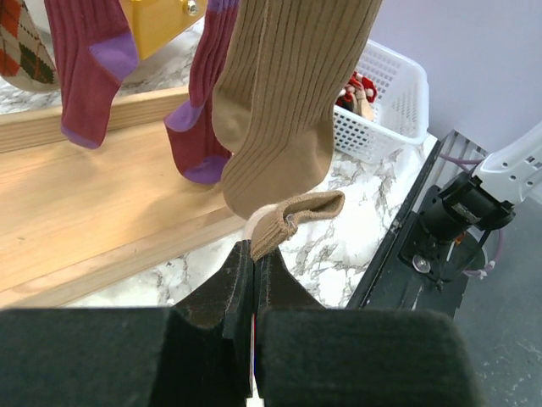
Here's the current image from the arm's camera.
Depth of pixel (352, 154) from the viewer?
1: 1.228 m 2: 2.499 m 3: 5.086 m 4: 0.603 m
4
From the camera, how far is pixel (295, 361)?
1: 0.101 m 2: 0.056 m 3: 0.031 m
3
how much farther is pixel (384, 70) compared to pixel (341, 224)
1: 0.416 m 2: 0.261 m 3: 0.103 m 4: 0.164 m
4
